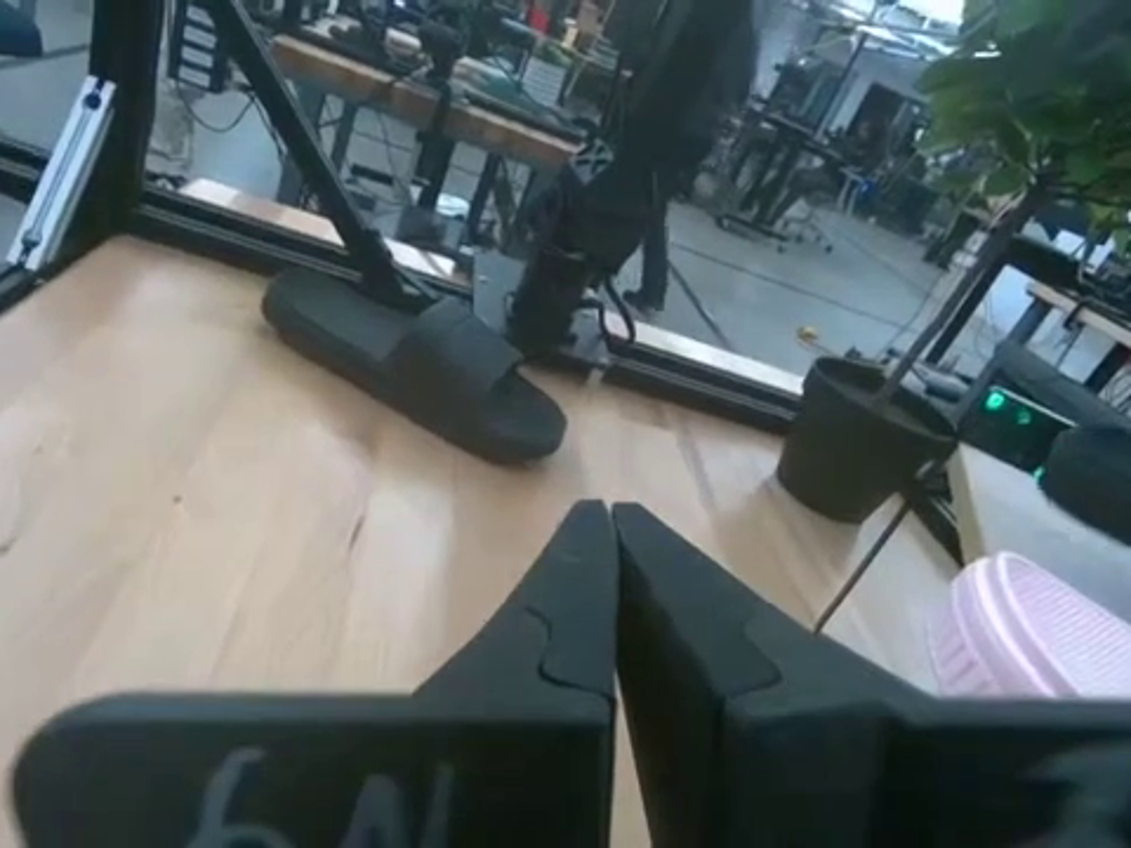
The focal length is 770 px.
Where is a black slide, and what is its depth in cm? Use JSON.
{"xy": [432, 363], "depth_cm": 49.5}
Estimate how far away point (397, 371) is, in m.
0.50
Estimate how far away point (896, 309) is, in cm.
462.8
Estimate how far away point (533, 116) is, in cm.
192.3
